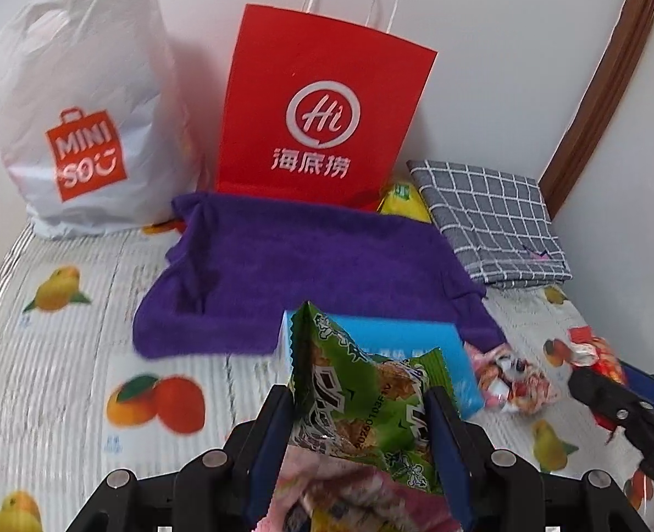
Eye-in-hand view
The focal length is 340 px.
Question: Say the depth of the surface at (395,333). Give it in millimeters. Return JSON.
Answer: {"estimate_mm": 260}

Question: Need to know if the surface at (290,464) is further from the camera than the red bag located at (320,107). Return JSON.
Answer: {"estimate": false}

Question: What's the depth to the surface at (372,25) (millimeters)? Return JSON.
Answer: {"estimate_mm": 394}

